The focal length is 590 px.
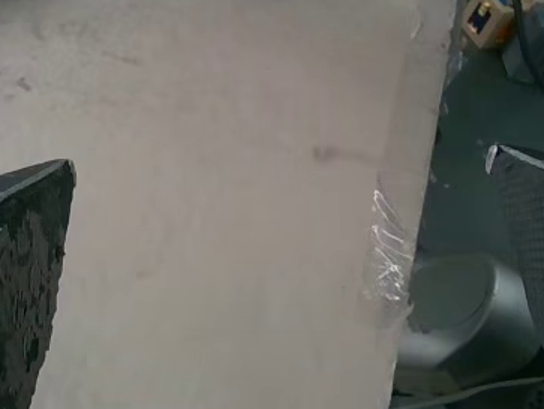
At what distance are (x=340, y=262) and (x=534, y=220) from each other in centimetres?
14.0

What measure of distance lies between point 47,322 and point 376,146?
0.672ft

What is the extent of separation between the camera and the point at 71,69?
10.22 inches

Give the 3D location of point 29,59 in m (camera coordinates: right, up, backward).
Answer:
(-0.111, 0.066, -0.258)

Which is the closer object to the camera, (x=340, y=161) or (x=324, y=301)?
(x=324, y=301)

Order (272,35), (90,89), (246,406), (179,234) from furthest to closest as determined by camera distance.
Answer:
(272,35) > (90,89) > (179,234) > (246,406)

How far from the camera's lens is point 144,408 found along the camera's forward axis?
184 mm

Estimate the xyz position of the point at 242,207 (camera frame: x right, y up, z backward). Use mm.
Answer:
(-12, -1, -235)

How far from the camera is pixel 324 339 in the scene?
211mm

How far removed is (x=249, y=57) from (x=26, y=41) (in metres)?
0.11

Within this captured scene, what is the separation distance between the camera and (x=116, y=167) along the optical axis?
0.768 ft

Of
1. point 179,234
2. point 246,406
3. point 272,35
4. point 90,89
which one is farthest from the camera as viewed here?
point 272,35

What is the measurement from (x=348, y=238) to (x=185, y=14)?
147 millimetres

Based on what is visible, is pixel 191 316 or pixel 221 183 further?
pixel 221 183

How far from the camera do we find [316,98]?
282 millimetres

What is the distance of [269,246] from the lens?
0.748 feet

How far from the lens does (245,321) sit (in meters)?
0.21

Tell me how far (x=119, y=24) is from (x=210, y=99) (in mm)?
65

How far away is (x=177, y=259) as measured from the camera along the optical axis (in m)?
0.22

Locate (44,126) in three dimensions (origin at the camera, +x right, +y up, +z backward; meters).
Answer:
(-0.095, 0.032, -0.238)

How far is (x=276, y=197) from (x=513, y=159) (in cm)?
14.9

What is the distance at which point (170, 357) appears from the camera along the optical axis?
0.641 ft

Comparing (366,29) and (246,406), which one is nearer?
(246,406)
